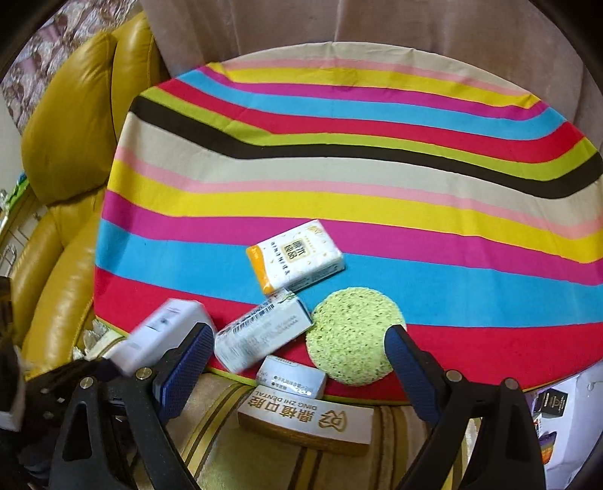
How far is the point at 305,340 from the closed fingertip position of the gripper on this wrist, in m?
0.058

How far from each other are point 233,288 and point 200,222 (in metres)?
0.113

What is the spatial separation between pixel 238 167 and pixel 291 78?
0.937ft

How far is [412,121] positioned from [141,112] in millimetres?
491

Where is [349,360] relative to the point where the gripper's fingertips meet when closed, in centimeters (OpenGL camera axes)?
(3.6, -3.6, -2.6)

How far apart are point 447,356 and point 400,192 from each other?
196 mm

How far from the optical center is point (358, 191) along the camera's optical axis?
0.268m

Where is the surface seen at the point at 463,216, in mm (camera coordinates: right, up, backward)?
(201, 54, -228)

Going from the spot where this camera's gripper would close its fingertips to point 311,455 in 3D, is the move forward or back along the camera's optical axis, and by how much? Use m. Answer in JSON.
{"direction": "back", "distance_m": 0.031}

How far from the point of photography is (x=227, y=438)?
10.6 centimetres

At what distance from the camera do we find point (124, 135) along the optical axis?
9.46 inches

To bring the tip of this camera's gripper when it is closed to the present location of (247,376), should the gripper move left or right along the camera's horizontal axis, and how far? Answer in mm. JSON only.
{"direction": "left", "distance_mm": 42}

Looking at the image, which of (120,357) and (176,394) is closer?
(176,394)

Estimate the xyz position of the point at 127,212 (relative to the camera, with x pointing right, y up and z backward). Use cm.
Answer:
(-24.7, 7.0, -26.5)

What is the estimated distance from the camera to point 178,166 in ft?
1.004

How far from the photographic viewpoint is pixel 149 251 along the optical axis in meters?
0.265

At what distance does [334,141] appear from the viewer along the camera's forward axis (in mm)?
344

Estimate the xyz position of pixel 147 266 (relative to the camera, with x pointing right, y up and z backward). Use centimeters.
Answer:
(-19.4, -0.7, -25.2)

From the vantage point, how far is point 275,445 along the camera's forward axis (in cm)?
10.4

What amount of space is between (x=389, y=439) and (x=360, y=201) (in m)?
0.237

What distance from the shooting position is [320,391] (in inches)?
5.41

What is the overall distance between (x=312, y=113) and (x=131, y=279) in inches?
17.05

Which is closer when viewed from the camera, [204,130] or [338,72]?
[204,130]

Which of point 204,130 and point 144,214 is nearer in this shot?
point 144,214

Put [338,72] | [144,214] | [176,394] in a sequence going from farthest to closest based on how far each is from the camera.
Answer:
[338,72] → [144,214] → [176,394]

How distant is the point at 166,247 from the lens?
26.5cm

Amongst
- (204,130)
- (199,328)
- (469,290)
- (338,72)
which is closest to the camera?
(199,328)
